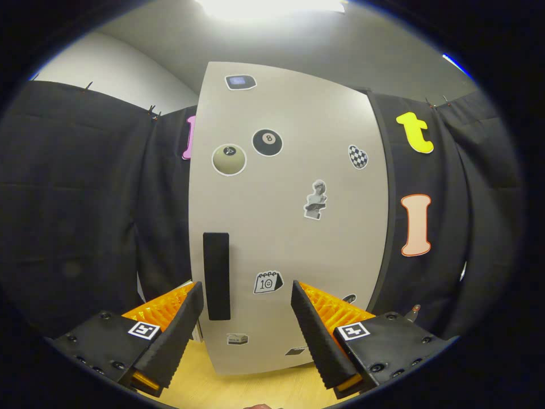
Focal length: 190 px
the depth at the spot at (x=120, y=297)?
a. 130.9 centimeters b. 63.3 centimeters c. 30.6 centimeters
b.

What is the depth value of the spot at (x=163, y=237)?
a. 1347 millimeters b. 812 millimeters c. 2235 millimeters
b.

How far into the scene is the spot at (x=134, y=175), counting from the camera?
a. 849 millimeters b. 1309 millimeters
a.

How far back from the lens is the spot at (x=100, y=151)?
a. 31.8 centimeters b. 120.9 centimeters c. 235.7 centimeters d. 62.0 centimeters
d.

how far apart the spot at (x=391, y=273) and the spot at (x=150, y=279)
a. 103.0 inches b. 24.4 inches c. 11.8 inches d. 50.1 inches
d.

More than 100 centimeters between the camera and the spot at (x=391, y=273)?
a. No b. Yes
a.

